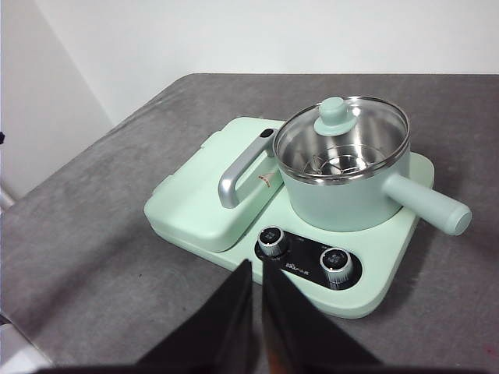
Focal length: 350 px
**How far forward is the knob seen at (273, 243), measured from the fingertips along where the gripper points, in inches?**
10.1

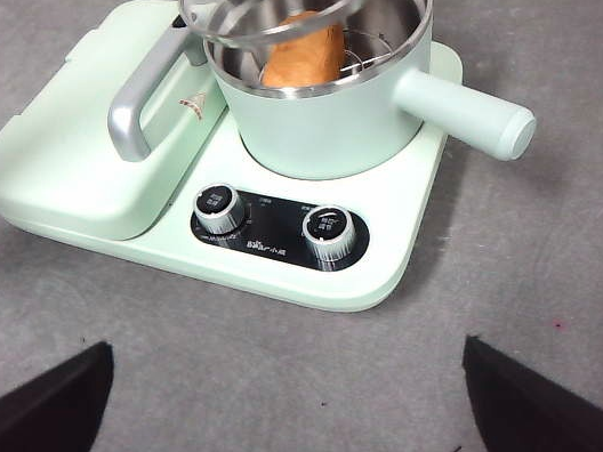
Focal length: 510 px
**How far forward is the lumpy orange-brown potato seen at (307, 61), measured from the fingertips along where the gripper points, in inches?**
9.8

